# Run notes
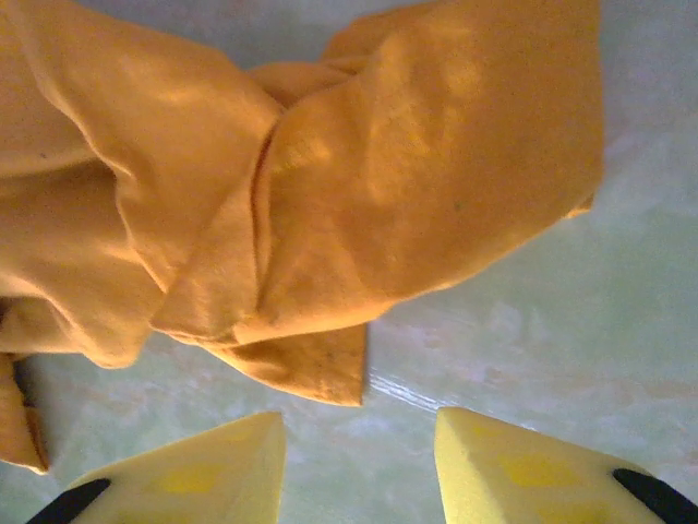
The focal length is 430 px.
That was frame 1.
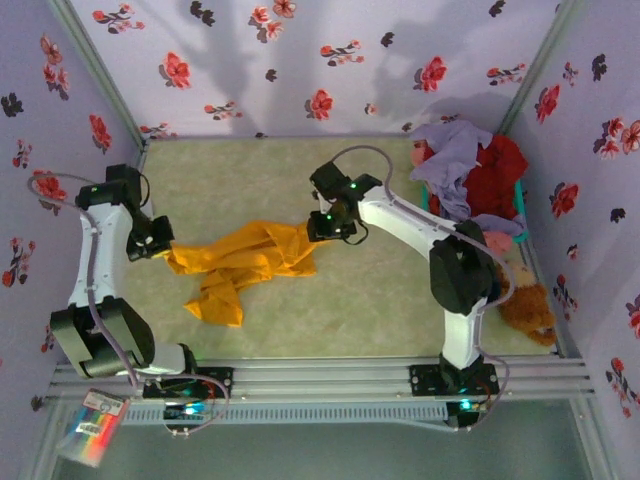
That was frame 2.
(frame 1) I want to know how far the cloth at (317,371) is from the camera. Its depth is about 198 mm.
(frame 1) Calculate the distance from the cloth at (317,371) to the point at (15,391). Approximately 198 mm.
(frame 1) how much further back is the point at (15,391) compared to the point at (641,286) About 97 mm further away.
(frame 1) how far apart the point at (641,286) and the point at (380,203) Just about 103 mm.
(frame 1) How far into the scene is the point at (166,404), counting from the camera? 239 mm or so.
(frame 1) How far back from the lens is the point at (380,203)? Around 153 mm.
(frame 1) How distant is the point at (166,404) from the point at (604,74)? Roughly 260 mm in a straight line.
